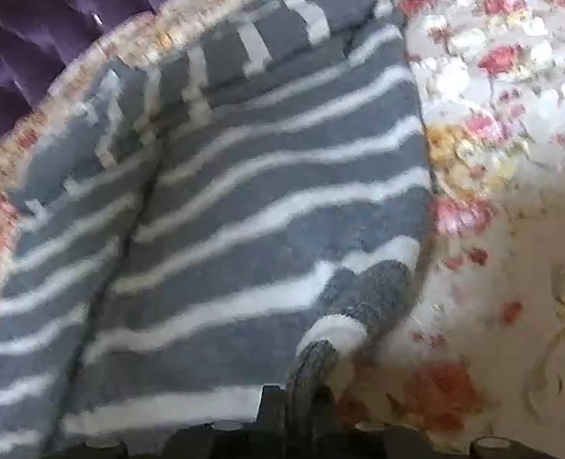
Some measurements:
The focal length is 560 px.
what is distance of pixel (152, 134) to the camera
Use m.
0.366
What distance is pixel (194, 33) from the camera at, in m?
0.528
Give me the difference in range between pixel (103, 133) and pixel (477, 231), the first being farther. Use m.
0.218
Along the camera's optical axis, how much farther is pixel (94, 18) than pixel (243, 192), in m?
0.494
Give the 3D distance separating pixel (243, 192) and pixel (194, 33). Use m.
0.325
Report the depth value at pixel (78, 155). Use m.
0.415
